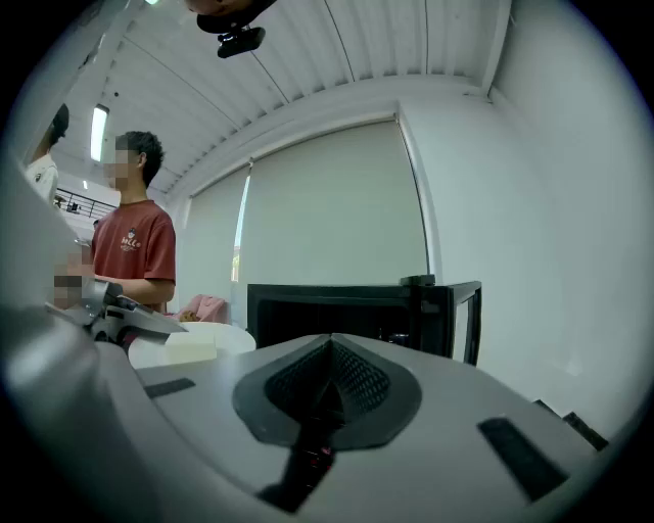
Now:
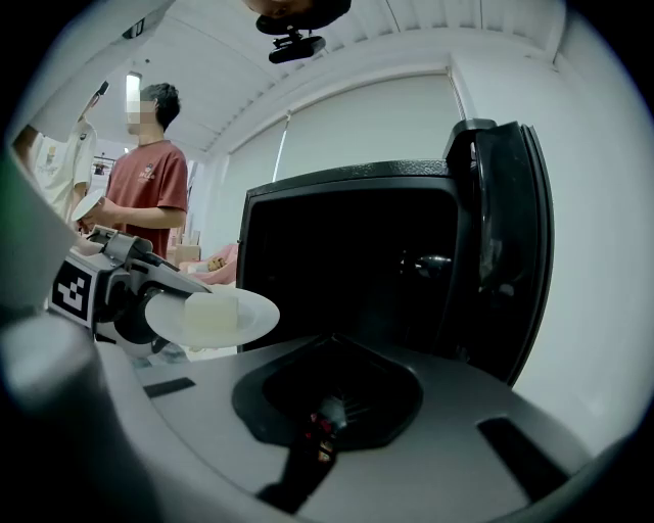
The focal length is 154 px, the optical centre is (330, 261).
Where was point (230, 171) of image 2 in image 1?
[192, 215]
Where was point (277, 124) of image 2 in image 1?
[240, 170]
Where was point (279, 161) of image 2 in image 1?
[244, 209]
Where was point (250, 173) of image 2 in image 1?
[215, 219]
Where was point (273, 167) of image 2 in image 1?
[237, 214]
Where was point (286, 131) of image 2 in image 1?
[249, 177]
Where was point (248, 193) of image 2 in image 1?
[250, 286]
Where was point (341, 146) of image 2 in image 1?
[304, 196]
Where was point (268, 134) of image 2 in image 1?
[231, 179]
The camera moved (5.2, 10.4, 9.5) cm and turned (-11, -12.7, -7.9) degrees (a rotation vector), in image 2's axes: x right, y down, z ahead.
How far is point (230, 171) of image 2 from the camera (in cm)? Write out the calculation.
Match in image 1: (192, 215)
Lens distortion: too large to triangulate
Depth by eye ~ 218.0 cm
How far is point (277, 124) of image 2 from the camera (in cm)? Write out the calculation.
Match in image 1: (240, 170)
Lens distortion: too large to triangulate
Depth by eye ~ 154.8 cm
